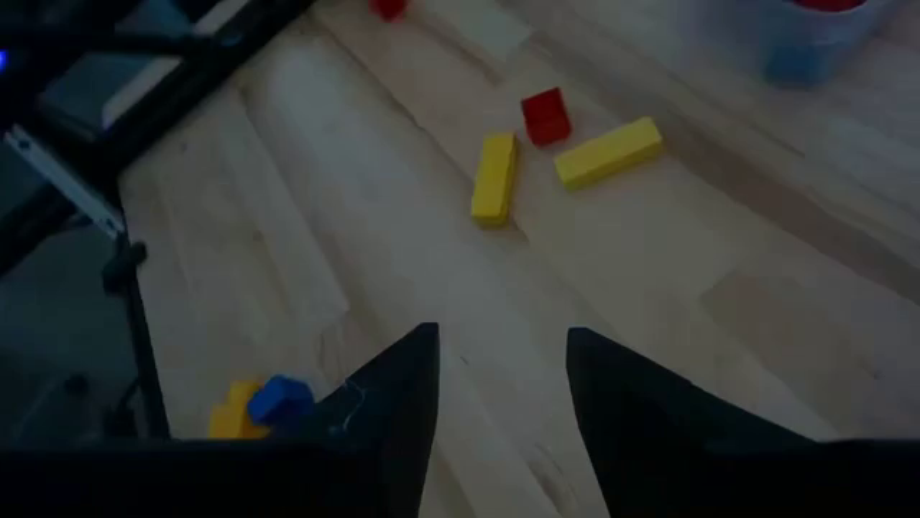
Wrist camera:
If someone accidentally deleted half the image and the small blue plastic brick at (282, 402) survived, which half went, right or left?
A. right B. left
A
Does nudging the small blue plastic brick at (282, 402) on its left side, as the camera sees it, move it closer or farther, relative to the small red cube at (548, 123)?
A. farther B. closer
B
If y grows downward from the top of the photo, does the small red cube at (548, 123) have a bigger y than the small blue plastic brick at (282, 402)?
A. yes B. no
B
